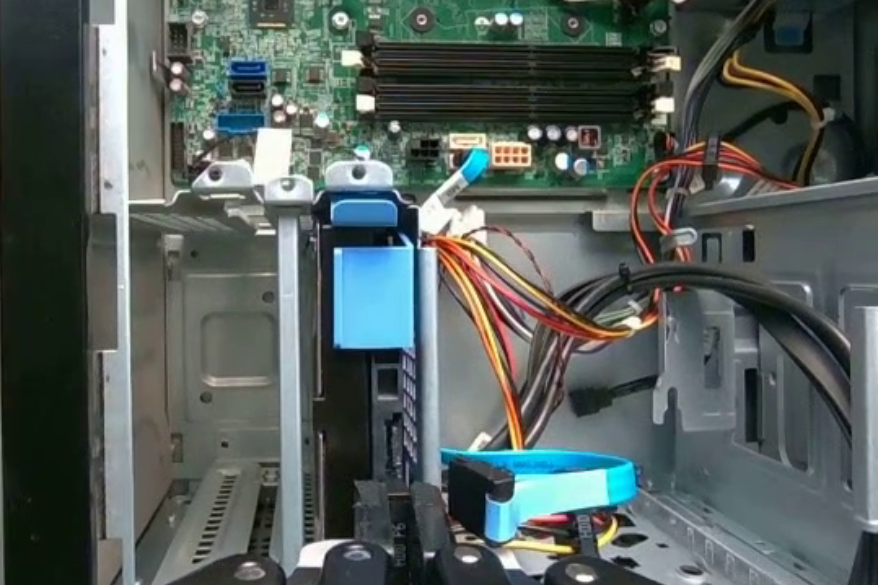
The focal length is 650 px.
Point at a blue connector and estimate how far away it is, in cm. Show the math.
Location: (233, 123)
Endpoints: (216, 122), (264, 124)
Apparent span = √((264 - 216)² + (124 - 122)²) = 48 px
True span ≈ 2.3 cm
Depth = focal length × true span / apparent span = 650 × 2.3 / 48 = 31.1 cm
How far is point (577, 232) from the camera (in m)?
0.330
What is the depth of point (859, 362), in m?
0.173
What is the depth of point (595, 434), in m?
0.332
